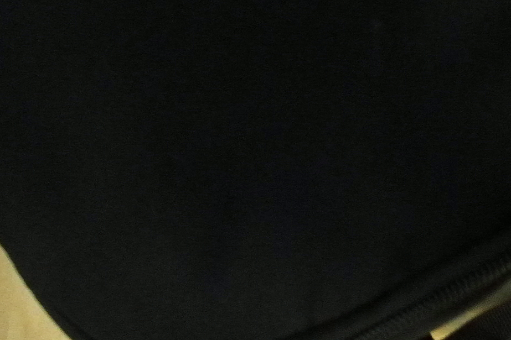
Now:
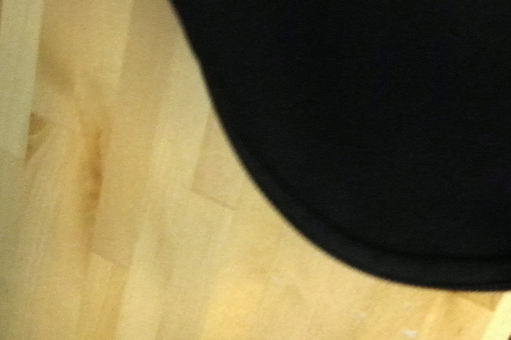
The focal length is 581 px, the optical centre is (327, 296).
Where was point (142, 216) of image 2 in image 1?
[9, 308]
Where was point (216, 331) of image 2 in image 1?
out of view
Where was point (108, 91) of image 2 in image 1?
out of view
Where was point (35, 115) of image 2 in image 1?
out of view
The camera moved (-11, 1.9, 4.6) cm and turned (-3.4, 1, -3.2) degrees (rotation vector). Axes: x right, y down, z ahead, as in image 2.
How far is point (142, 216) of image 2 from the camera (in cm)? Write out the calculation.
In image 1: (9, 308)
Lens distortion: small
With the camera's turn undone = (9, 308) rotated by (3.4, -1, 3.2) degrees = (-4, 255)
Shift in x = -4 − 142 = -146 px
Pixels from centre = -4 − 327 = -331 px
Depth = (focal length × move right − pixels from centre × move ahead) ÷ shift = (581 × (-11) − (-331) × 4.6) ÷ (-146) = (-6391 − (-1522.6)) ÷ (-146) = -4868.4 ÷ (-146) = 33.3 cm
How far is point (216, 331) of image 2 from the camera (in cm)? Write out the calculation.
In image 1: out of view, so can't triangulate
Estimated depth ≈ 33.5 cm
